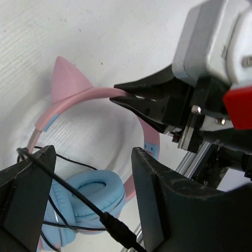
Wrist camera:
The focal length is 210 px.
Check: the pink headband located at (77, 99) lies to the left of the end effector?
Yes

Quick one: depth of the pink headband located at (77, 99), in cm?
21.7

